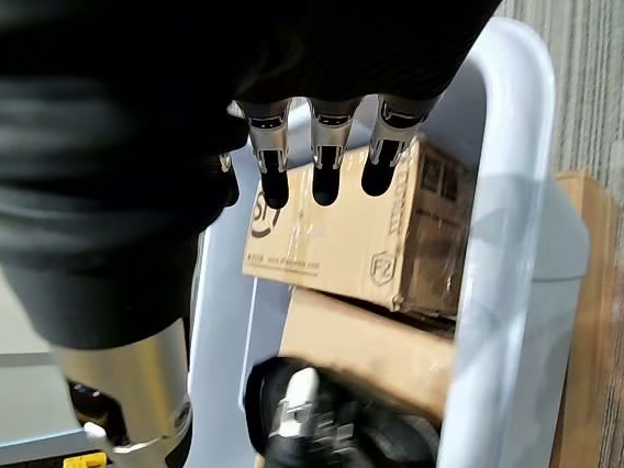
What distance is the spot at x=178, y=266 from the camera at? Approximately 6.0 centimetres.
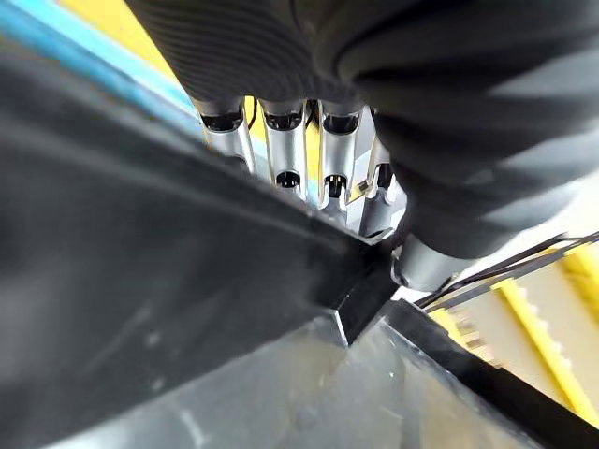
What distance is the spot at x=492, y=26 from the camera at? Approximately 4.0 centimetres.
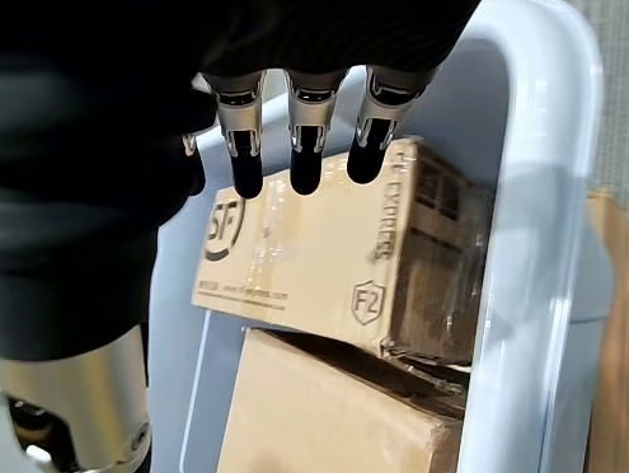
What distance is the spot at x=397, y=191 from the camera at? Approximately 24.6 centimetres.
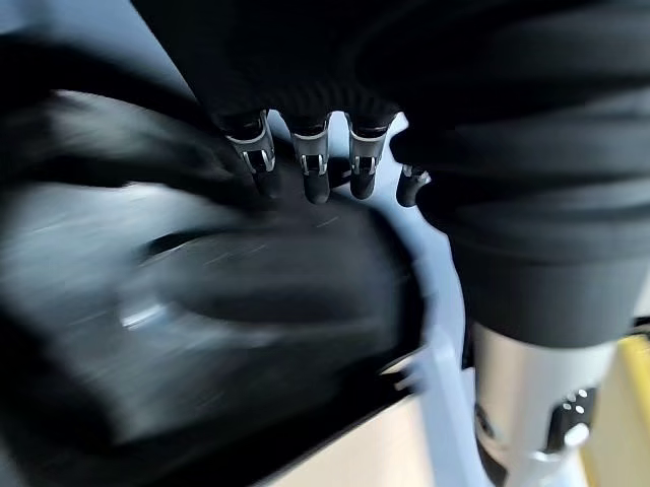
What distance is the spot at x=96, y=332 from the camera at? Approximately 16.5 centimetres.
